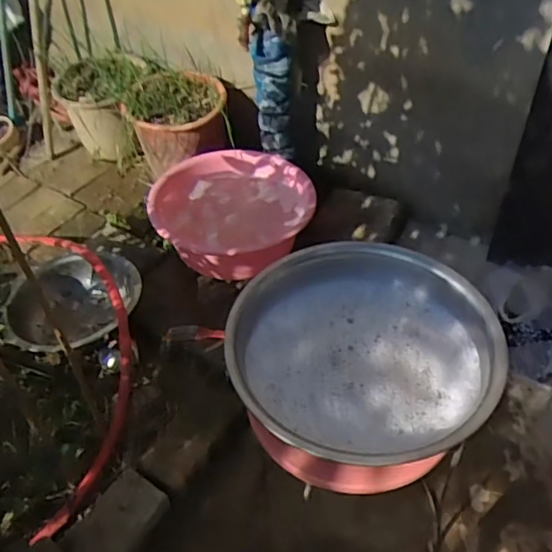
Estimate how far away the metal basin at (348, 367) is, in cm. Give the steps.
Edges: (224, 352), (508, 352)
Real span ≈ 38.3 cm
Span in pixels = 508 − 224 = 284 px
Focal length ≈ 580 px
Distance from the camera = focal length × real span / span in pixels = 580 × 38.3 / 284 = 78.2 cm
